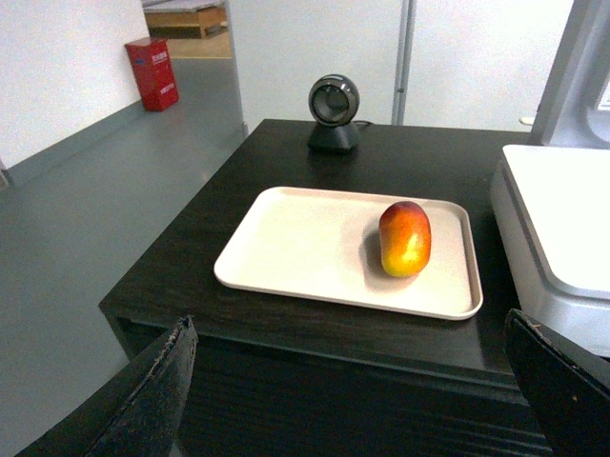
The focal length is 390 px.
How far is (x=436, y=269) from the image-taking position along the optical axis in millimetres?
452

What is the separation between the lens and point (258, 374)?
42.0cm

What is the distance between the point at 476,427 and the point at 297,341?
20.1cm

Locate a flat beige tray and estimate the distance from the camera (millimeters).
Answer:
[305,248], 497 millimeters

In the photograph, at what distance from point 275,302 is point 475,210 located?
32.0cm

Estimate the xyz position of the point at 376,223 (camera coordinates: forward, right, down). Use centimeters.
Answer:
(53.3, 8.7, -1.9)

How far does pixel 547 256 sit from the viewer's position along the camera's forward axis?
0.336m

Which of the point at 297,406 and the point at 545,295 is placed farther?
the point at 297,406

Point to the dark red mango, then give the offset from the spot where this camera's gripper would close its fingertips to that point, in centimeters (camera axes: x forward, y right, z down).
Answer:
(405, 239), offset (32.3, 9.2, -2.0)

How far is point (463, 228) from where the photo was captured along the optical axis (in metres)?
0.511

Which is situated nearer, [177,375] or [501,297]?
[177,375]

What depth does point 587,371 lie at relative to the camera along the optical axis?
75 mm

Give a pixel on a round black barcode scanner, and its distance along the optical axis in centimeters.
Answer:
(334, 114), 69.9 centimeters

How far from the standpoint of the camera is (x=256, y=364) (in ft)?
1.355

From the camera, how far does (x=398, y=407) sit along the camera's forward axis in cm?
39.7

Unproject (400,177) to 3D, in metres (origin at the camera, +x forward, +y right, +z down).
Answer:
(0.643, 0.145, -0.100)

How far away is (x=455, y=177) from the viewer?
63.5cm

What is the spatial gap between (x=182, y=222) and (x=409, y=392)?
38.1cm

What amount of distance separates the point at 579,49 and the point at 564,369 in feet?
1.966

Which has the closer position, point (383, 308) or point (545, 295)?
point (545, 295)
